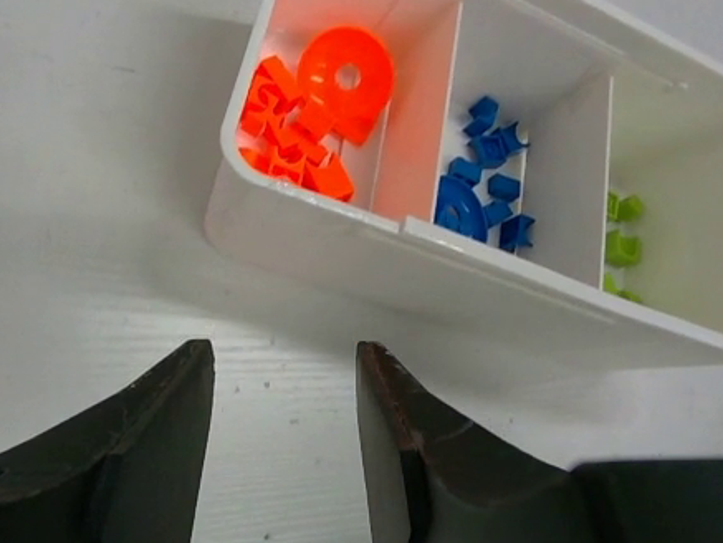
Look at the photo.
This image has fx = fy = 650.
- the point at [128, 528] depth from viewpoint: 3.1 in
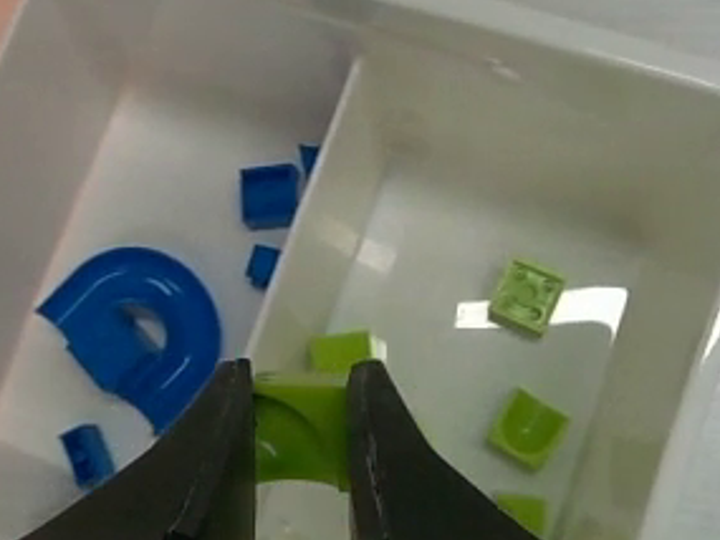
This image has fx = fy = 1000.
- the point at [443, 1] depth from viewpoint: 7.7 in
